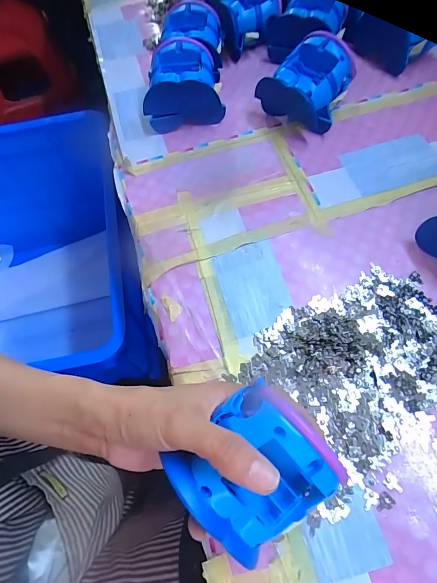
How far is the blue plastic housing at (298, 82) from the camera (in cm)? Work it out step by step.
Edges: (330, 33), (289, 120)
True size ≈ 12.4 cm
Apparent size = √((330 - 289)² + (120 - 33)²) = 96 px
Focal length ≈ 340 px
Distance from the camera = focal length × true size / apparent size = 340 × 12.4 / 96 = 43.9 cm
